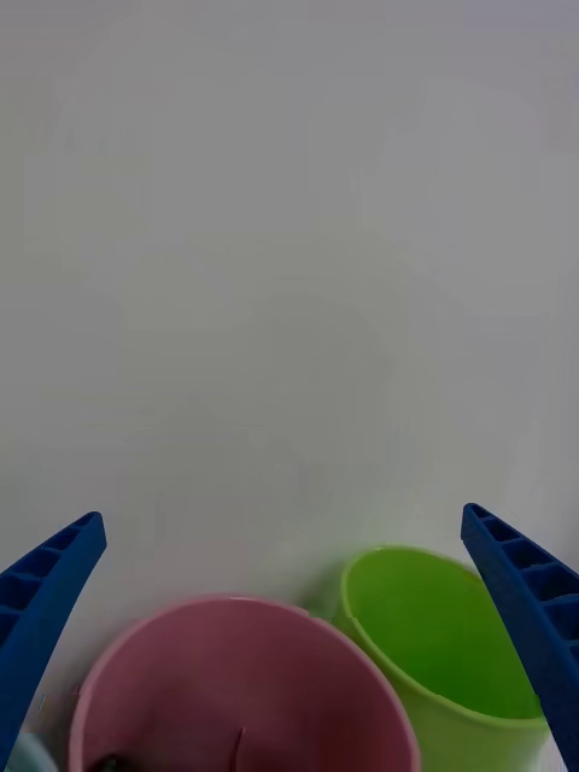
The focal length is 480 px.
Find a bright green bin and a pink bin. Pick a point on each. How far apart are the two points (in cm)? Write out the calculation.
Bright green bin: at (440, 639), depth ~ 41.2 cm
Pink bin: at (241, 688), depth ~ 31.1 cm
Difference across the image ~ 16.6 cm
Depth difference = 41.2 - 31.1 = 10.1 cm
Straight-line distance = sqrt(difference across the image**2 + depth difference**2) = sqrt(16.6**2 + 10.1**2) = 19.4 cm
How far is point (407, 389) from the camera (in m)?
0.362
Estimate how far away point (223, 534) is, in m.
0.301
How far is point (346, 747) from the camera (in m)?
0.273
